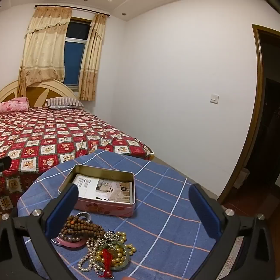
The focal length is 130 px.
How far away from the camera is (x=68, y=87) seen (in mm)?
2027

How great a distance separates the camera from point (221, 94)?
1111 mm

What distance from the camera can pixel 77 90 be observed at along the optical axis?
6.960 feet

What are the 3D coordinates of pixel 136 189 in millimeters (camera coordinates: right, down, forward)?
(-11, 164, 414)

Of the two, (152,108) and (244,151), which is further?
(152,108)

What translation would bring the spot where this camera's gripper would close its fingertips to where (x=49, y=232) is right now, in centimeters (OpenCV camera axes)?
(-4.7, 1.1, -7.7)

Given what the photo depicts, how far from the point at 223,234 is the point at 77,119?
135.5cm

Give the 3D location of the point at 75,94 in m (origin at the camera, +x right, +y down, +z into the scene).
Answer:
(-1.165, -0.842, 2.123)

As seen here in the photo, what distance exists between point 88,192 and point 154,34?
233.5 centimetres

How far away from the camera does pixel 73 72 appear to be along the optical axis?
1999 millimetres

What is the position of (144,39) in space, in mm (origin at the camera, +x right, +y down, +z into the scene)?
(106, -1756, 1826)

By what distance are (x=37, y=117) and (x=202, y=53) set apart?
1975 mm

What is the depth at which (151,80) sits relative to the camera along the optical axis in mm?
1827

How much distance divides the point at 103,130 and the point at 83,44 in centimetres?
215.9

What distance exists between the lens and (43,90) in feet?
5.508

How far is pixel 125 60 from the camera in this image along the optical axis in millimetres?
2259

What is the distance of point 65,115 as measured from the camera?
4.350 ft

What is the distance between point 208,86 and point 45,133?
155.4cm

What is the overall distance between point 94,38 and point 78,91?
1107 millimetres

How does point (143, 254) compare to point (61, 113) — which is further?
point (61, 113)

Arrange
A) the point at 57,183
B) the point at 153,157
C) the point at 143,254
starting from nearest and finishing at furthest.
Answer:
the point at 143,254
the point at 57,183
the point at 153,157

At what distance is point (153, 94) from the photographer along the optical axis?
5.981ft

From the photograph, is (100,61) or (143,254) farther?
(100,61)

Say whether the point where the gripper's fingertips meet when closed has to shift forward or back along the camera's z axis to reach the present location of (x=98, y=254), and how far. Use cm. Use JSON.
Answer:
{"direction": "forward", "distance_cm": 3.5}

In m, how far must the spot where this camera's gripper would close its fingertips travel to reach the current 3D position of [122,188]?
0.304

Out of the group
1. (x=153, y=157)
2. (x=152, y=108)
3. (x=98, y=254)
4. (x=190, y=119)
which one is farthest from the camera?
(x=152, y=108)

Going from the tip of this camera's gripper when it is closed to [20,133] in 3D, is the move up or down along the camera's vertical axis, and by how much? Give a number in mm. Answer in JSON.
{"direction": "up", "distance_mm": 106}
